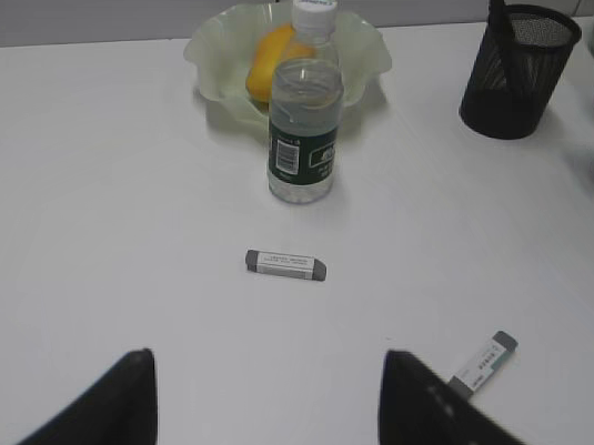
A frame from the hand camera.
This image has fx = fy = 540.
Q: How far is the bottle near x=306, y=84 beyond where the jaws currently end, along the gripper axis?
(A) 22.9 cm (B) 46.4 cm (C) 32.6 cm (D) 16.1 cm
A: C
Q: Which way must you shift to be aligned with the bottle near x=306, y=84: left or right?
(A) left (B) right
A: B
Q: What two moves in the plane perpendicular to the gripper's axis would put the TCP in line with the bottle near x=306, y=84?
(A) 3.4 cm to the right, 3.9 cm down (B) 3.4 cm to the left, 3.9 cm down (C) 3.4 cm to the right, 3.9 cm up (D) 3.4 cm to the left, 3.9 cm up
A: C
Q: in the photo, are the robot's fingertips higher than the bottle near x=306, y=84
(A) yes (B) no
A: B
